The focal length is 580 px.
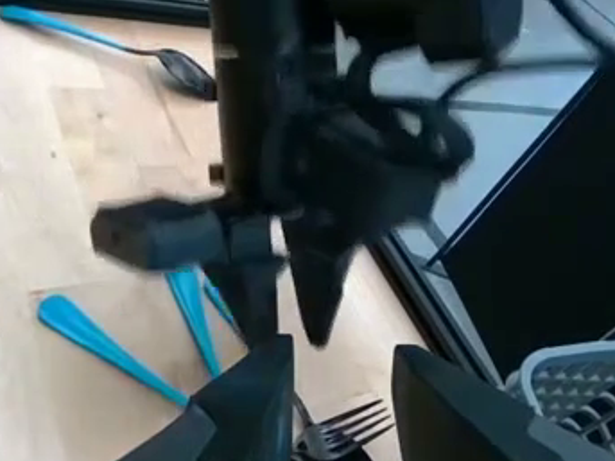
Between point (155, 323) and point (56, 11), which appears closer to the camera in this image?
point (155, 323)

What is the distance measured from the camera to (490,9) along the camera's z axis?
198mm

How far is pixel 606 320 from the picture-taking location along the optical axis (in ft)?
4.209

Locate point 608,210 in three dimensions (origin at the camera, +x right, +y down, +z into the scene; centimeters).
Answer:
(66.5, -4.3, 129.4)

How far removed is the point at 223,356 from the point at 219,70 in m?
0.176

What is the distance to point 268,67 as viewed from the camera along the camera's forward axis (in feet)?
0.784

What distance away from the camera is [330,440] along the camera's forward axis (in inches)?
12.86

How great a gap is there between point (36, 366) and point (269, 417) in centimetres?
27.3

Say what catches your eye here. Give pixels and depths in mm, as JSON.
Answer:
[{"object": "forks", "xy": [336, 440], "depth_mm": 328}]

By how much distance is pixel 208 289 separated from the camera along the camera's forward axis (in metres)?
0.376

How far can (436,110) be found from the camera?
0.239m

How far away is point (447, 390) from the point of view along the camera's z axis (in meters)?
0.079

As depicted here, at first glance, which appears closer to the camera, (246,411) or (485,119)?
(246,411)

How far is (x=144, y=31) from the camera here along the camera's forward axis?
56.3 cm

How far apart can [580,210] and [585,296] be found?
0.200m

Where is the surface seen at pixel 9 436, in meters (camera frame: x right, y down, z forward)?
(-0.144, 0.100, 0.272)

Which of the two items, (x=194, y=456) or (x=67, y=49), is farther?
(x=67, y=49)

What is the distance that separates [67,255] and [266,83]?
19.1 cm
